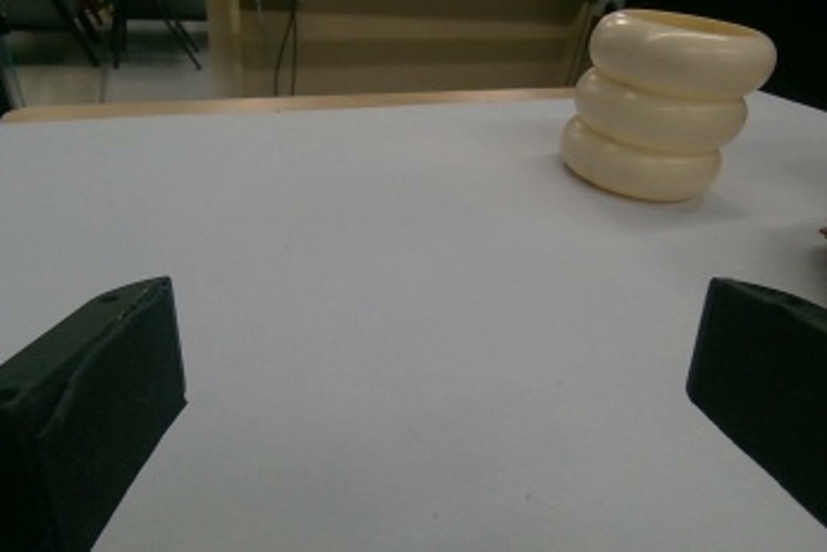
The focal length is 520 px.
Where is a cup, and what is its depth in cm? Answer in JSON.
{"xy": [680, 65], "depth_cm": 28.4}
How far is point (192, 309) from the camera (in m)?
0.210
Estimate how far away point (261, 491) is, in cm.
14.8
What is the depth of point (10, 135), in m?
0.333
